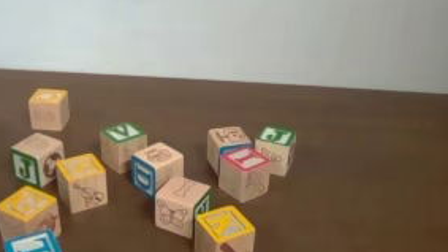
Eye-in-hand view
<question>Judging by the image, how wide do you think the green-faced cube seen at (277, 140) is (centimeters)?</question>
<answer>Around 3.2 cm, I'd say.</answer>
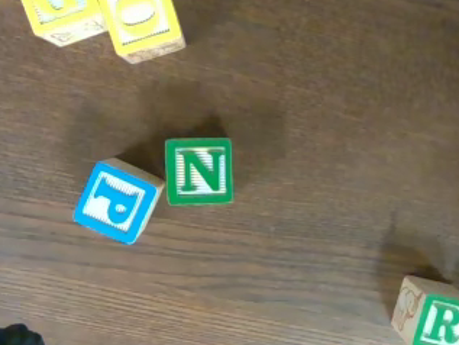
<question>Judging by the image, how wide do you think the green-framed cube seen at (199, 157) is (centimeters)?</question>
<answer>Around 3.0 cm, I'd say.</answer>
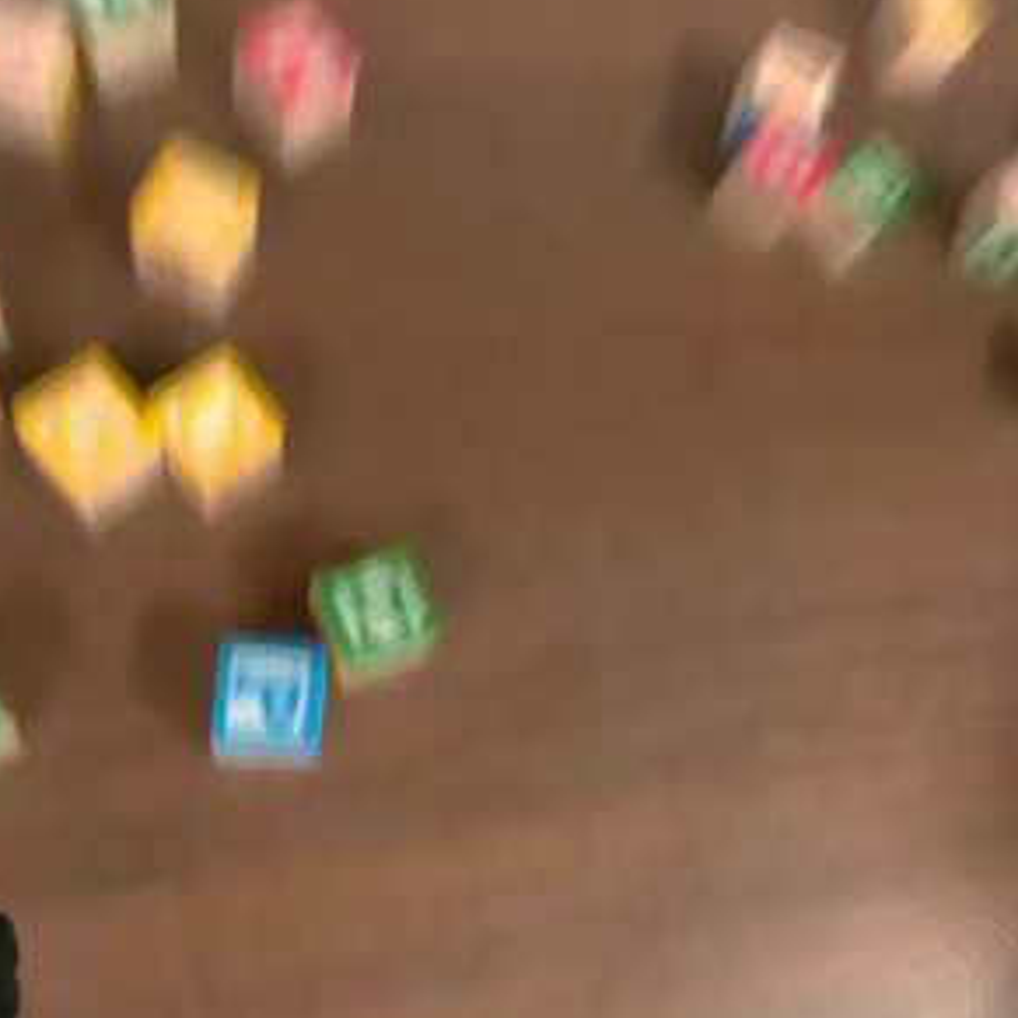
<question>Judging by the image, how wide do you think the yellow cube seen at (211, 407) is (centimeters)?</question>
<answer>Around 3.6 cm, I'd say.</answer>
